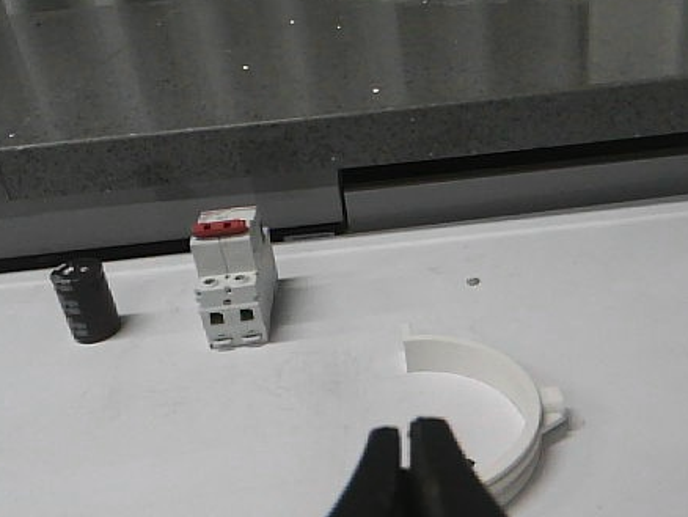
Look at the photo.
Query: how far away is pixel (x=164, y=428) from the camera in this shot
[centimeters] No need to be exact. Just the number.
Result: 42
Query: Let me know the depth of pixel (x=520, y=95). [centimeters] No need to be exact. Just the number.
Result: 52
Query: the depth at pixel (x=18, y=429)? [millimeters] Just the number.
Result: 433
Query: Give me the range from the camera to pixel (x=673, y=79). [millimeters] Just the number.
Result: 510
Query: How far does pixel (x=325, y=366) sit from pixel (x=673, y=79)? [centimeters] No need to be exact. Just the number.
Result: 30
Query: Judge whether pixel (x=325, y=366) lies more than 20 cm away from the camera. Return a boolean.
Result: true
